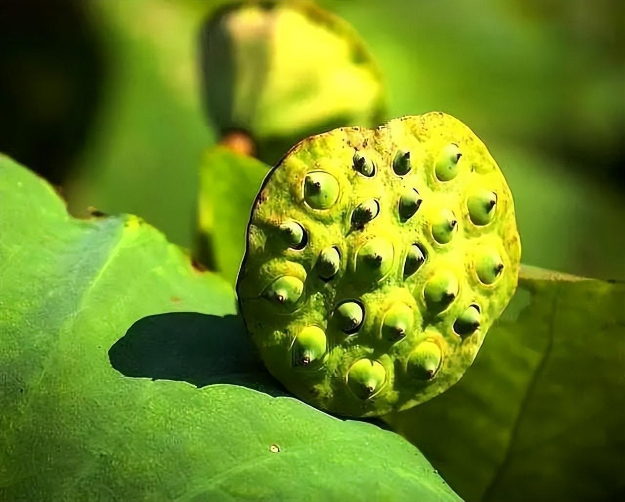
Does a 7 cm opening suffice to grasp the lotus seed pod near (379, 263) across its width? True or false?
false
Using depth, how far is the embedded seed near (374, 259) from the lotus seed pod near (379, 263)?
0.2 cm
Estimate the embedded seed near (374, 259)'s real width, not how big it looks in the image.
1.1 cm
